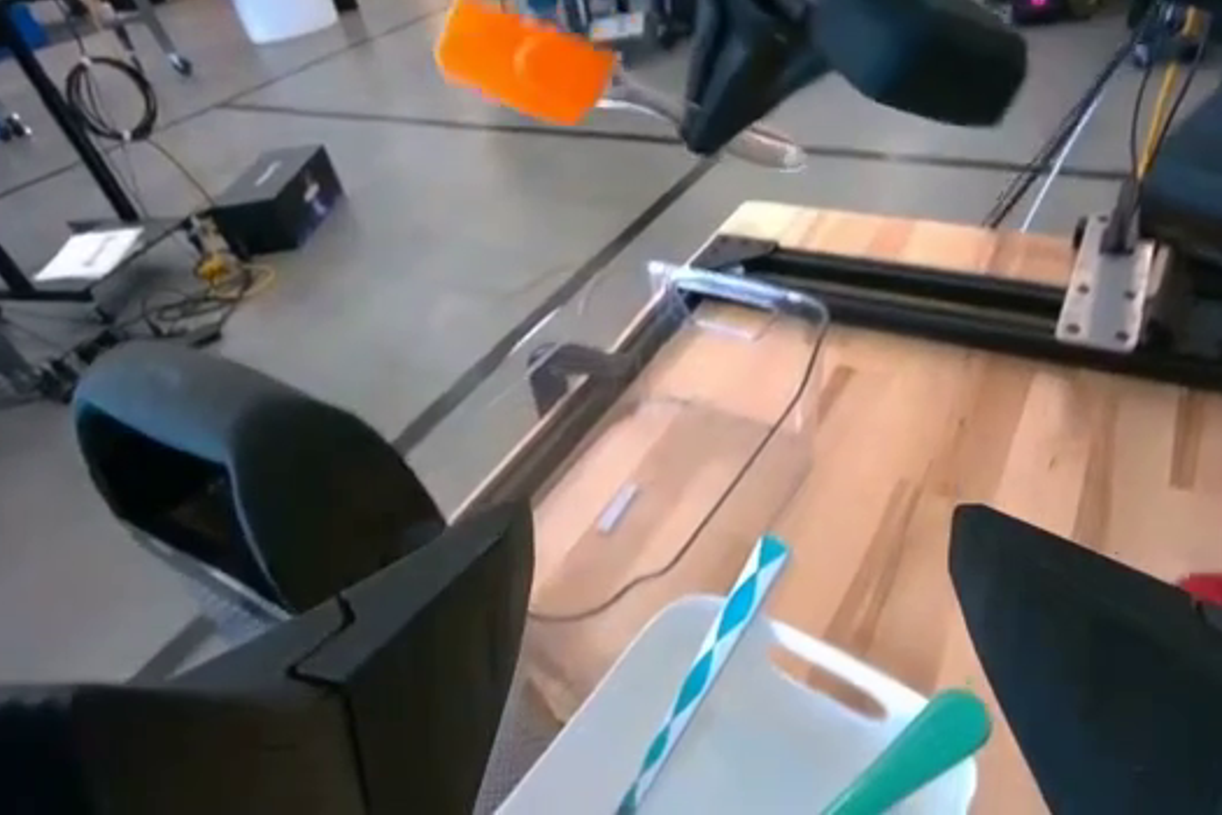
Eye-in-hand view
The small orange utensil less wide than 6 cm?

yes

How long is the small orange utensil please? Round it.

6 cm

How far does the camera sit from the small orange utensil? Round it.

25 cm

